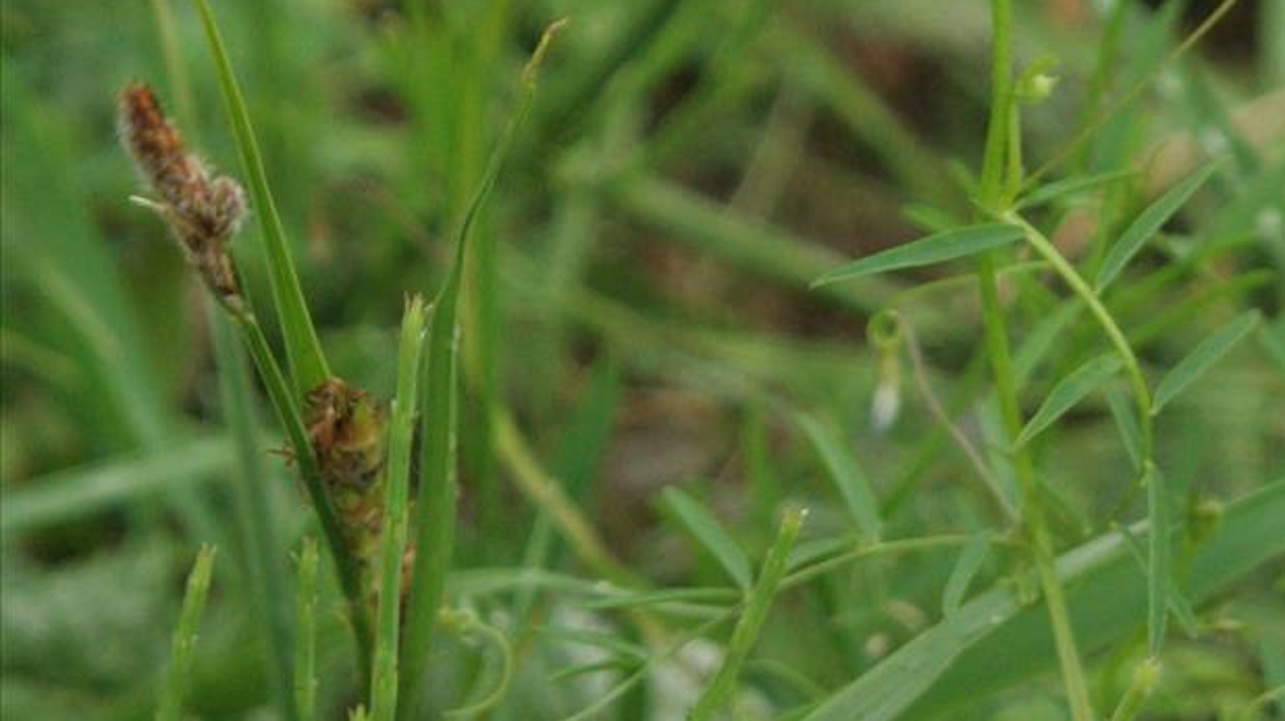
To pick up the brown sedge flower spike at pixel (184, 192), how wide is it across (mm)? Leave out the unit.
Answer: 8
